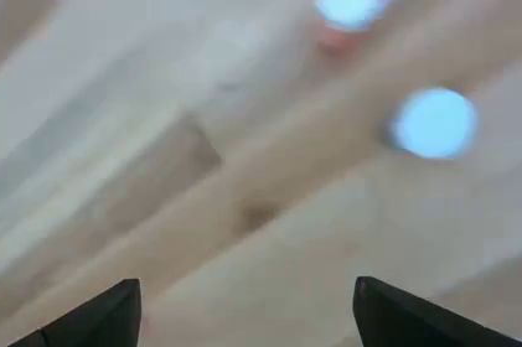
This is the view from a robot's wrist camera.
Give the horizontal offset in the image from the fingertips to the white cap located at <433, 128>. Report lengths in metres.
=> Right: 0.080 m.
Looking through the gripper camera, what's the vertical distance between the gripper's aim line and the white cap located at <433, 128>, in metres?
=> Up: 0.038 m.
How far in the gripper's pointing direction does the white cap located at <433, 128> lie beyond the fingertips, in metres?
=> Roughly 0.068 m.
